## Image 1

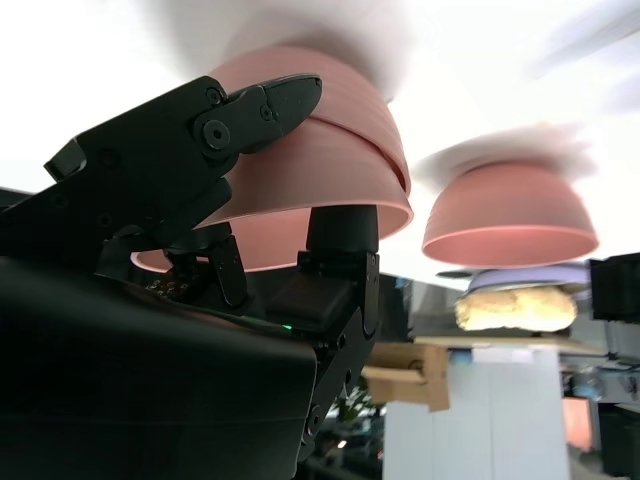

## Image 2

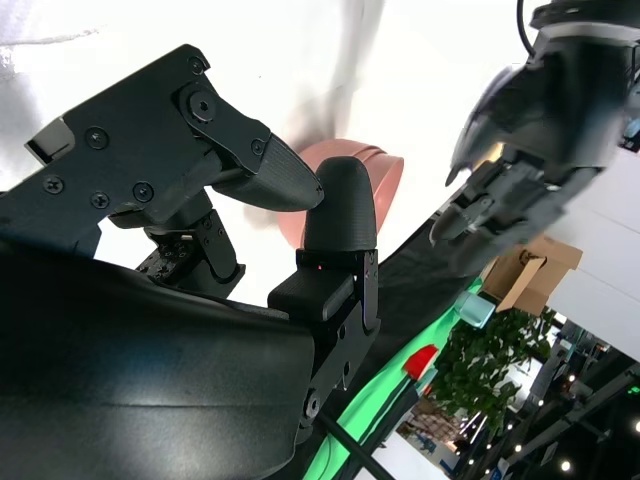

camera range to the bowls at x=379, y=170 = 0.31 m.
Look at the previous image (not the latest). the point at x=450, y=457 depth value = 2.01 m.
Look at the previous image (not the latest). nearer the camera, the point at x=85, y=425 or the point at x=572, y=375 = The point at x=85, y=425.
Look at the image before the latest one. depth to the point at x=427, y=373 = 1.87 m.
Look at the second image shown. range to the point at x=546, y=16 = 0.25 m.
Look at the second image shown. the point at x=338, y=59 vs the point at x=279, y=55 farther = The point at x=338, y=59.
